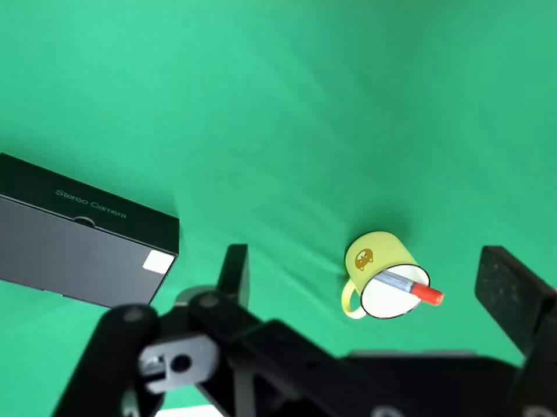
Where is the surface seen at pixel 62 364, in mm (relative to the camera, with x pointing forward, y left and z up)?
(627, 315, -229)

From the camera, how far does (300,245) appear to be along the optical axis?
0.591 meters

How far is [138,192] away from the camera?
1.660 feet

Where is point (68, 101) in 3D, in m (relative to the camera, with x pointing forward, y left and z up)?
(0.439, 0.214, 0.109)

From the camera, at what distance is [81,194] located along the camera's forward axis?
0.469m

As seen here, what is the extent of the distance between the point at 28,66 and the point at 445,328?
2.390 ft

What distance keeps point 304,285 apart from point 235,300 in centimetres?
52.0

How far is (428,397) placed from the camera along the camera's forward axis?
0.084 meters

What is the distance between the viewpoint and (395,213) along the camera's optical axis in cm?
59.3

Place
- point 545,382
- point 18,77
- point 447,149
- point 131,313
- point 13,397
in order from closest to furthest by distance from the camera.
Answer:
1. point 545,382
2. point 131,313
3. point 18,77
4. point 447,149
5. point 13,397

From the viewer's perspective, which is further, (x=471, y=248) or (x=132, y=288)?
(x=471, y=248)

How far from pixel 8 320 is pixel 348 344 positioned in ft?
1.672

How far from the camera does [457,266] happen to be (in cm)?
67.3

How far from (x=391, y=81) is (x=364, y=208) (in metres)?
0.173

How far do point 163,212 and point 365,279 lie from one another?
26.8 cm

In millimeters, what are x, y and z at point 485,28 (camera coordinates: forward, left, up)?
(476, -233, 203)

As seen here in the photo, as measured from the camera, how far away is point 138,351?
0.314 ft

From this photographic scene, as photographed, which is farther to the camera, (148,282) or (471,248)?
(471,248)

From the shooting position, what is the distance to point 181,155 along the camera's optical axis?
1.610ft

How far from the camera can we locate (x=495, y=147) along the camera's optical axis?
0.564m

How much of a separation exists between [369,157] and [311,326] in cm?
30.2

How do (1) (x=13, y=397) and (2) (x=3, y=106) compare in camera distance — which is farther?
(1) (x=13, y=397)

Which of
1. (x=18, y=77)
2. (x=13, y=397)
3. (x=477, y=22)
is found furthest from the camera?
(x=13, y=397)
